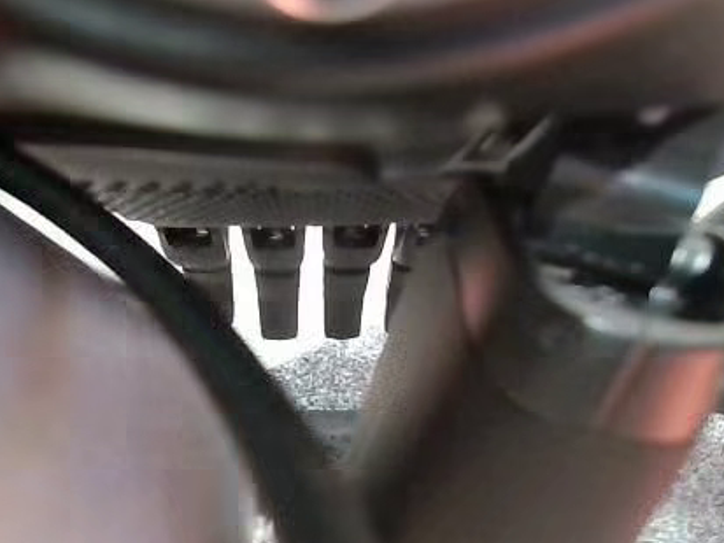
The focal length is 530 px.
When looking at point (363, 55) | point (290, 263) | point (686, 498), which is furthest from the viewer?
point (686, 498)

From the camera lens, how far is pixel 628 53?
2.34 inches

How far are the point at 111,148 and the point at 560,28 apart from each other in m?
0.053

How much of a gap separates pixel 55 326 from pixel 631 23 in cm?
7.3

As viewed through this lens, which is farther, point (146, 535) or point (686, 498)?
point (686, 498)

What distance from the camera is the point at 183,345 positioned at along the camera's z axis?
67 millimetres

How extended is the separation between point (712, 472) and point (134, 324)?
0.617m

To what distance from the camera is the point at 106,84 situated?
0.063 m

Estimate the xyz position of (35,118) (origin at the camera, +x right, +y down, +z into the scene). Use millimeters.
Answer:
(-39, -18, 65)

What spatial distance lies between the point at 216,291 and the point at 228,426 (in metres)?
0.079

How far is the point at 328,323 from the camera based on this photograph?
160 millimetres

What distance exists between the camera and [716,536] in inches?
19.91

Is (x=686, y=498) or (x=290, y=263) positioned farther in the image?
(x=686, y=498)

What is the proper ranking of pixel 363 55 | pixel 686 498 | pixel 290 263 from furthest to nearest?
pixel 686 498
pixel 290 263
pixel 363 55

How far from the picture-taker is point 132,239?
2.76 inches

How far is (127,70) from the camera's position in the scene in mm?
62

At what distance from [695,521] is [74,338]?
0.609 metres

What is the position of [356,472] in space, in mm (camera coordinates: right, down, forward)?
(-1, 35, 90)

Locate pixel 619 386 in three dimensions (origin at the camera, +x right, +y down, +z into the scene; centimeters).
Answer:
(2.9, 1.3, 6.2)

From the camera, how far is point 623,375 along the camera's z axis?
0.202 ft

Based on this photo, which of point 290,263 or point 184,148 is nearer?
point 184,148

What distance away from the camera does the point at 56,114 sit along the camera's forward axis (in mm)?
65
